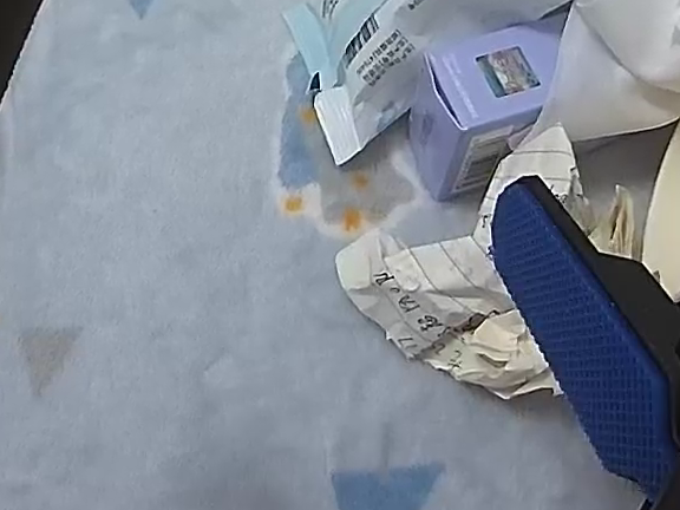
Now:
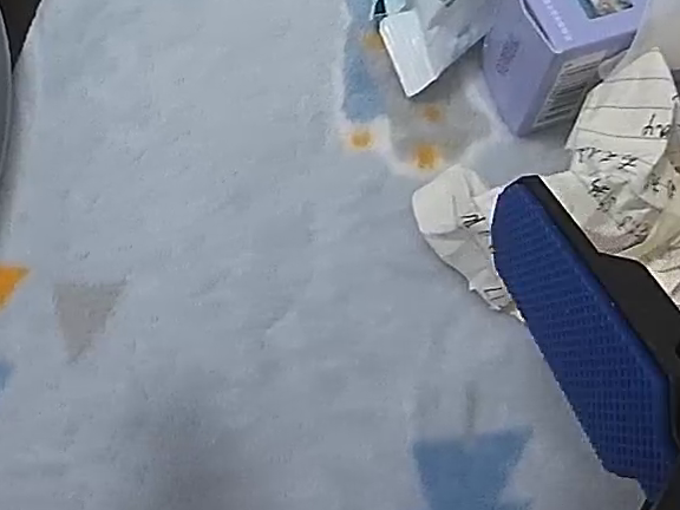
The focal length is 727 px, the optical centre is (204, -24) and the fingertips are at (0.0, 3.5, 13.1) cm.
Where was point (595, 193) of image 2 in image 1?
[492, 257]
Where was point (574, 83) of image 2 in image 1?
[485, 154]
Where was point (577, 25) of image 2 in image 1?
[485, 104]
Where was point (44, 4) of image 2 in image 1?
[15, 77]
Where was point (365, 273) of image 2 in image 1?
[295, 324]
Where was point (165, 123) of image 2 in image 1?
[123, 188]
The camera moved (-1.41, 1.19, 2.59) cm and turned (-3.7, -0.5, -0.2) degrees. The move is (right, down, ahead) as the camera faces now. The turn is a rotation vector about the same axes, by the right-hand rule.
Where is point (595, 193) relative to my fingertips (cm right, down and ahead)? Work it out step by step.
Match in image 1: (492, 257)
Lens distortion: too large to triangulate
Depth by eye ≈ 14.6 cm
Right of the camera ≈ 9.1 cm
Down from the camera ≈ 5.1 cm
Offset = (right, down, depth) - fingertips = (9.1, 5.1, 14.6) - (0.0, 3.5, 13.1) = (9.1, 1.6, 1.5) cm
Between the fingers? no
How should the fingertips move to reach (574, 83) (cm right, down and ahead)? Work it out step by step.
Match in image 1: (485, 154)
Lens distortion: too large to triangulate
Depth by eye ≈ 18.1 cm
Right of the camera ≈ 10.2 cm
Down from the camera ≈ 2.9 cm
Offset = (right, down, depth) - fingertips = (10.2, 2.9, 18.1) - (0.0, 3.5, 13.1) = (10.2, -0.6, 5.0) cm
Between the fingers? no
